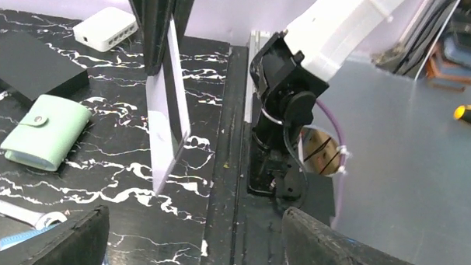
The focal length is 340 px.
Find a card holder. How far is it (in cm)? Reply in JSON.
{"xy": [37, 144], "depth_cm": 41.5}
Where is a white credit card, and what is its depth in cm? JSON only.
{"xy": [165, 89], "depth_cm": 16.5}
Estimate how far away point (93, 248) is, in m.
0.130
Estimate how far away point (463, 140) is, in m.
0.539
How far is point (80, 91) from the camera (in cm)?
52.5
